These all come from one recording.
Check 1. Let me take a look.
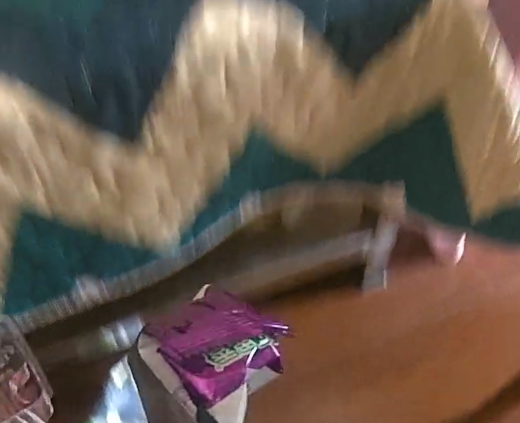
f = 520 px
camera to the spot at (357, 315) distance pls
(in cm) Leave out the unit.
57.6

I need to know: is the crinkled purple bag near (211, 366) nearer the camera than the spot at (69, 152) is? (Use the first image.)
Yes.

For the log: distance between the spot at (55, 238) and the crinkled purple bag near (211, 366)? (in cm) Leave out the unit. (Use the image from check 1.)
22.7

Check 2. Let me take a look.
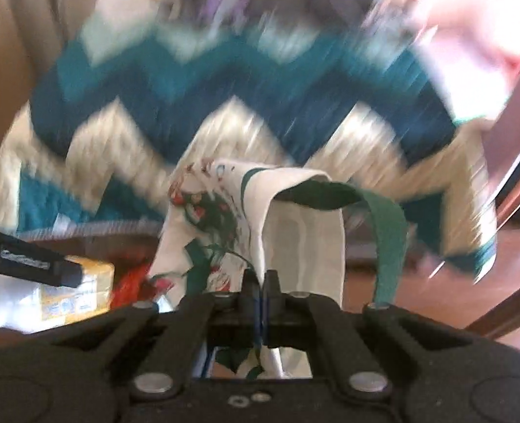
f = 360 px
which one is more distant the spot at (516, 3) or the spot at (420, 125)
spot at (516, 3)

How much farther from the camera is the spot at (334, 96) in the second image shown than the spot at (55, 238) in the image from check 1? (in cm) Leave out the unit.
11.2

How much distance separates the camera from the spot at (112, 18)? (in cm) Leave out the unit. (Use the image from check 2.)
58.2

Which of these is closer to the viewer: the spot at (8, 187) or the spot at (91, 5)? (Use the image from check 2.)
spot at (8, 187)

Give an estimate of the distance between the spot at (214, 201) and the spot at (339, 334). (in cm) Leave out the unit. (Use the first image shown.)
27.0

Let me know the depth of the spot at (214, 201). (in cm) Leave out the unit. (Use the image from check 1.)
36.7

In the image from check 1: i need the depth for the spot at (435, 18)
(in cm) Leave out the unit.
30.6

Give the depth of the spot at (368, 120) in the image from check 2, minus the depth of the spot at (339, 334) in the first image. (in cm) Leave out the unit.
-15.6

